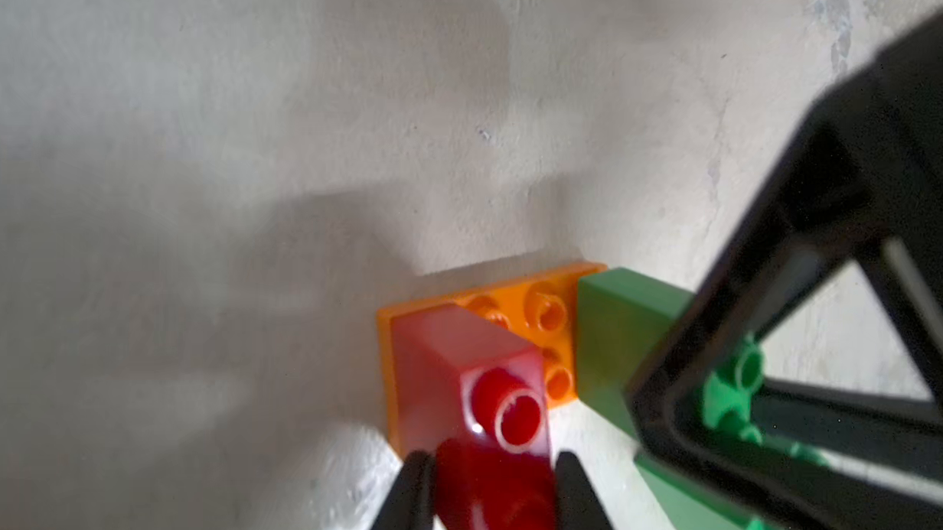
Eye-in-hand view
Along the approach axis only, how far from the fingertips to the orange brick at (543,304)? Tell me briefly.
Answer:
Still 0.039 metres.
Which way is the orange brick at (543,304), left or right of the gripper jaws? Tell me briefly.
Answer:
Right for the orange brick at (543,304).
For the TCP to reach the red brick at (470,379), what translation is needed in the TCP frame? Tell me briefly.
Answer:
To get to the red brick at (470,379): 0.004 metres left, 0.025 metres up and 0.002 metres back.
